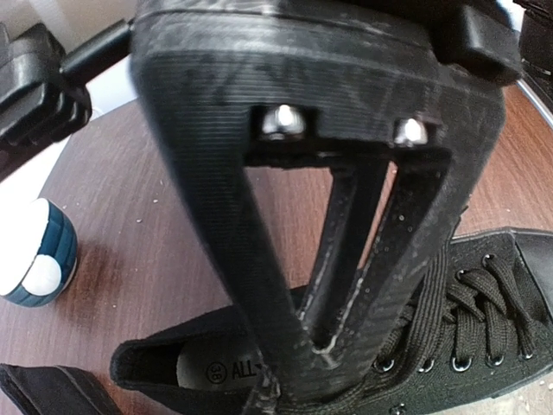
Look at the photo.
Query: Distance of the spot at pixel <486, 280> from the lens (metres)?
Result: 0.109 m
Query: Identify whichever of the spot at pixel <30, 232> and the spot at pixel <405, 395> lies farther from the camera.
Result: the spot at pixel <30, 232>
Query: The spot at pixel <467, 344> and the spot at pixel <63, 188>: which one is nearer to the camera?
Result: the spot at pixel <467, 344>
Query: Is the camera closer to the spot at pixel <376, 99> than to the spot at pixel <92, 401>?
Result: yes
Query: Could you work out the distance between the spot at pixel <376, 99> and the spot at pixel <467, 344> (metres)?
Result: 0.108 m
